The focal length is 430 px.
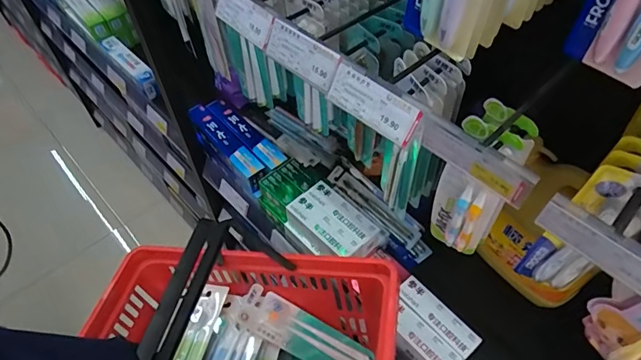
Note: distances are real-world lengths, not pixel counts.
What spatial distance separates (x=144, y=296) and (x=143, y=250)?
2.76 inches

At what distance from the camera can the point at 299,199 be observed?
77.3 cm

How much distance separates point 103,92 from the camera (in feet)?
4.763

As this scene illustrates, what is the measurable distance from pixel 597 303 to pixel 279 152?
57.8cm

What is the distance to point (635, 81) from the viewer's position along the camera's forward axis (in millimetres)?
326

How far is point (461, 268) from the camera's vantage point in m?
1.026

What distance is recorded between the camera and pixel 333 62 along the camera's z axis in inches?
16.46

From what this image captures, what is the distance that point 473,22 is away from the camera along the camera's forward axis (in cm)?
30.6

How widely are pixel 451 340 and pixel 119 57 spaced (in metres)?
1.002

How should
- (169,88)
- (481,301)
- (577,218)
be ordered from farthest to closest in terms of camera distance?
(169,88), (481,301), (577,218)

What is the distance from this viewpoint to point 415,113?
1.236 feet

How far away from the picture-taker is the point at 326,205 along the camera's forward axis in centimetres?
76.5

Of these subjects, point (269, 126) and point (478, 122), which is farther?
point (269, 126)

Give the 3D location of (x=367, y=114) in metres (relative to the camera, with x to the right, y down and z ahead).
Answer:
(0.044, -0.062, 0.405)

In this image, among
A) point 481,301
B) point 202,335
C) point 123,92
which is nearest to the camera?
point 202,335

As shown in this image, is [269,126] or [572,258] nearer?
[572,258]

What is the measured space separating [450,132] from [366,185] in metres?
0.528

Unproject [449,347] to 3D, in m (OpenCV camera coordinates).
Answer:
(0.201, 0.261, 0.665)

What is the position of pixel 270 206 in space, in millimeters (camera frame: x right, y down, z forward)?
(-95, 51, 821)

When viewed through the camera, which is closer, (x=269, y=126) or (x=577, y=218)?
(x=577, y=218)

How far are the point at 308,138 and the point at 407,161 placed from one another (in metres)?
0.482

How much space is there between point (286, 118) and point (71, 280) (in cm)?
120.5

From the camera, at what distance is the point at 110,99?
1487mm
